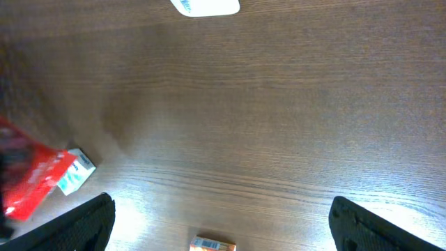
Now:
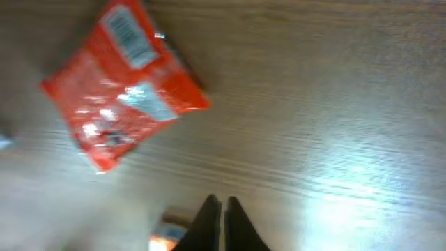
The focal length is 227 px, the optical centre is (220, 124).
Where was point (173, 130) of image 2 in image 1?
[212, 157]
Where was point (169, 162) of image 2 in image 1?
[208, 182]
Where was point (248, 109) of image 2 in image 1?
[259, 139]
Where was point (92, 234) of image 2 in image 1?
out of view
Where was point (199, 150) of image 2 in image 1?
[229, 171]
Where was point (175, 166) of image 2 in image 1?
[211, 185]
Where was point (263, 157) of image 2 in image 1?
[272, 172]
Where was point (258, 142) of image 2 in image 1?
[267, 161]
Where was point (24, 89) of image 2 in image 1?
[117, 137]
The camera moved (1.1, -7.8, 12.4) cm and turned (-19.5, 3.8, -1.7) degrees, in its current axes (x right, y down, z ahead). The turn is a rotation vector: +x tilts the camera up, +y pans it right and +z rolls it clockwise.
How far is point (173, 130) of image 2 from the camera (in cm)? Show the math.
Match in image 1: (212, 157)
Lens distortion: small
Without the rotation = (212, 157) rotated by (19.5, -3.8, 1.7) degrees = (197, 78)
Shift in y = 78 - 130 = -52 px
Pixels from centre = 78 - 124 = -46 px
Depth = (focal length · move down - pixels from centre · move ahead) / shift = (227 · (-7.8) - (-46) · 12.4) / (-52) = (-1770.6 - (-570.4)) / (-52) = -1200.2 / (-52) = 23.1 cm
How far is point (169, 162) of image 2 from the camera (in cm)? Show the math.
Match in image 1: (208, 182)
Lens distortion: small
Without the rotation = (208, 182) rotated by (19.5, -3.8, 1.7) degrees = (193, 103)
Shift in y = 103 - 162 = -59 px
Pixels from centre = 103 - 124 = -21 px
Depth = (focal length · move down - pixels from centre · move ahead) / shift = (227 · (-7.8) - (-21) · 12.4) / (-59) = (-1770.6 - (-260.4)) / (-59) = -1510.2 / (-59) = 25.6 cm
